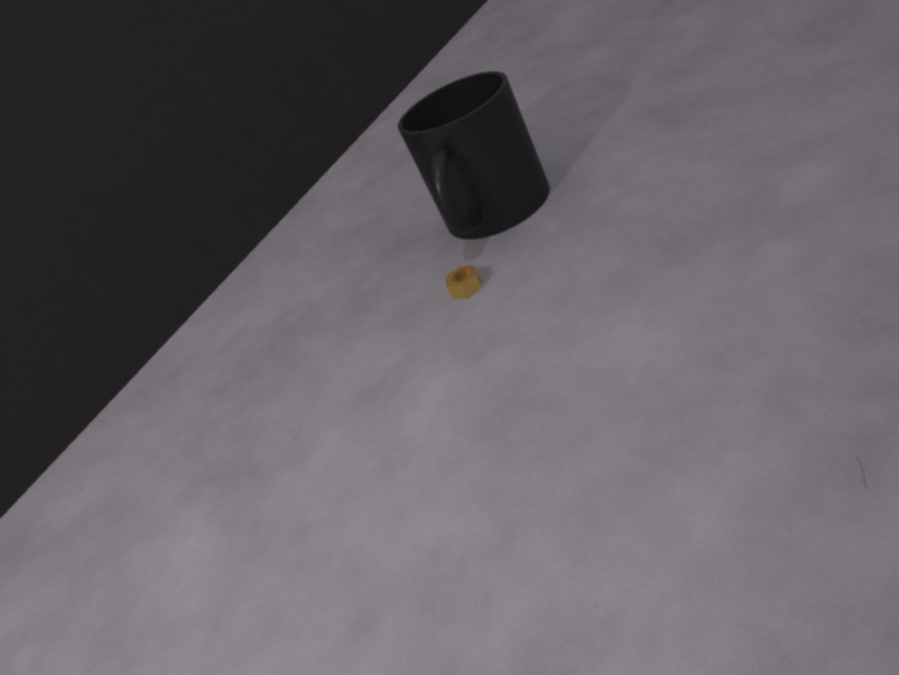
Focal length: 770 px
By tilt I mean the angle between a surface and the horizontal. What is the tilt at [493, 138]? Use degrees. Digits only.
90
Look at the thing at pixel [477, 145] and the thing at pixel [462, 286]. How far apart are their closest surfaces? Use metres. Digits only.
0.021
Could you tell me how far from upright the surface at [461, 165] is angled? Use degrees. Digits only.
0
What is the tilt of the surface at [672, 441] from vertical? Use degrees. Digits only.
90
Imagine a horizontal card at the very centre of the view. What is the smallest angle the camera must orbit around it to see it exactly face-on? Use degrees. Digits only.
57
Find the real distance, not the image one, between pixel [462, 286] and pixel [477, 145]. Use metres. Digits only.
0.088
